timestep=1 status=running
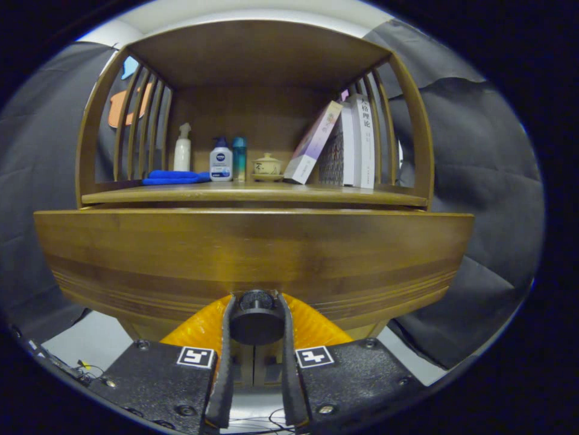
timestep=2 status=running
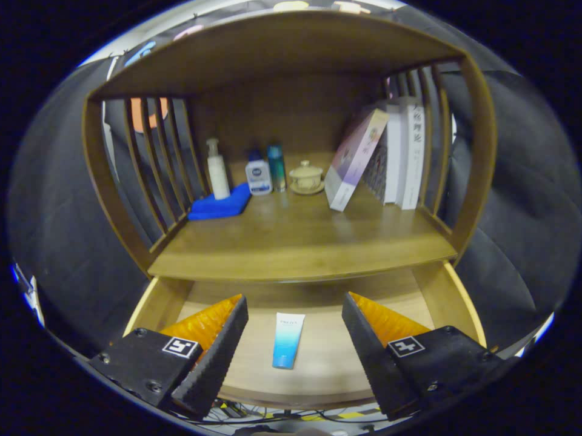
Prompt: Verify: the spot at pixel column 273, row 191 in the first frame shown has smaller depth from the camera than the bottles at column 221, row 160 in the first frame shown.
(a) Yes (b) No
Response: a

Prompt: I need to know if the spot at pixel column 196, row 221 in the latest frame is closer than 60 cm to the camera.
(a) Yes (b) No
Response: a

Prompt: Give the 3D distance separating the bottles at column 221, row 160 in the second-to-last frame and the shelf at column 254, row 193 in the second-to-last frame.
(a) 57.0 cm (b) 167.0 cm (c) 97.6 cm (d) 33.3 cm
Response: d

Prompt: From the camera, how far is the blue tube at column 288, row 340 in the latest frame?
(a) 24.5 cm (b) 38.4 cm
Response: a

